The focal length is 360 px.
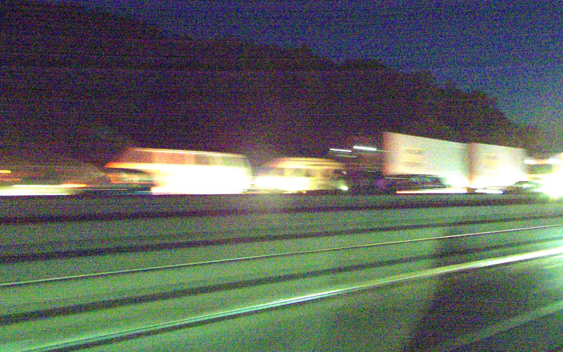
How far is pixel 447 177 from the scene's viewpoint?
2379 centimetres

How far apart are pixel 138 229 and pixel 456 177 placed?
25542mm

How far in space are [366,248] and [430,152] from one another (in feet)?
69.7

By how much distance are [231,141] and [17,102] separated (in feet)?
133

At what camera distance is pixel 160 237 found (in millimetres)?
2299

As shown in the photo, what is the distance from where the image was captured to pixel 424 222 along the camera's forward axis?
380 centimetres

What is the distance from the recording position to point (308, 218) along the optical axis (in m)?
2.90

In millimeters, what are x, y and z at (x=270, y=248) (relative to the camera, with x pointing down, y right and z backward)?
(534, -84, -2729)

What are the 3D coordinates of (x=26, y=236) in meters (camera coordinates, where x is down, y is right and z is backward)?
(0.31, -1.36, -1.84)

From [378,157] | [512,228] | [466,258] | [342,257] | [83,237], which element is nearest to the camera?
[83,237]

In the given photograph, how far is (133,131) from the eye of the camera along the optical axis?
72.9 metres

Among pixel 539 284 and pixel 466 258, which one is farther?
pixel 539 284

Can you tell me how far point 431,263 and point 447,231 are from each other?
0.40 metres

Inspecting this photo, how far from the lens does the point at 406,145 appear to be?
2134 cm

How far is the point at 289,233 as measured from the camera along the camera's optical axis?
9.44 ft

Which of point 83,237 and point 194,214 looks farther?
point 194,214

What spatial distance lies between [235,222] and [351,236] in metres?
1.15

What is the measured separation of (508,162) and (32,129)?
75625 mm

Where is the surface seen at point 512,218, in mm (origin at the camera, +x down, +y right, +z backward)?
(526, 2963, -4753)

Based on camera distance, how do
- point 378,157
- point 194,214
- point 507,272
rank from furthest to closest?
point 378,157 > point 507,272 > point 194,214

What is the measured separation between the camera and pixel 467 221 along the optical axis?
13.7 feet

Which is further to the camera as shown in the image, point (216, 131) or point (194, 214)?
point (216, 131)

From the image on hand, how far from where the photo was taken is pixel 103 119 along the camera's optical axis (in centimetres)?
7611
